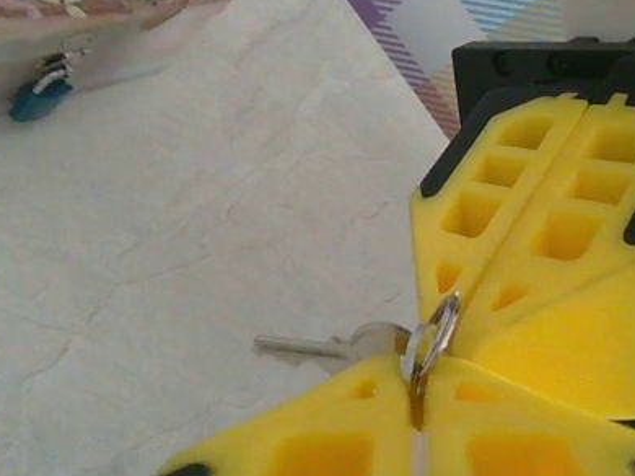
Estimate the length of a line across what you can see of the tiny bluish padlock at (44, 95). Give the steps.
Actual size ≈ 3.5 cm
Endpoints: (9, 116), (67, 82)
Apparent size = √((67 − 9)² + (116 − 82)²) = 67 px
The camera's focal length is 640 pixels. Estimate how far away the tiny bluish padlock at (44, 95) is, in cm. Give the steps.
Distance = focal length × actual size ÷ apparent size = 640 × 3.5 ÷ 67 = 33.4 cm
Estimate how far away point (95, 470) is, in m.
0.297
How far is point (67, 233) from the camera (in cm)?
34.1
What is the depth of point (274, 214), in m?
0.457
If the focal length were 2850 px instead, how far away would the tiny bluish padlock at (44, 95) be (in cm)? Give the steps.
Distance = focal length × actual size ÷ apparent size = 2850 × 3.5 ÷ 67 = 148.9 cm
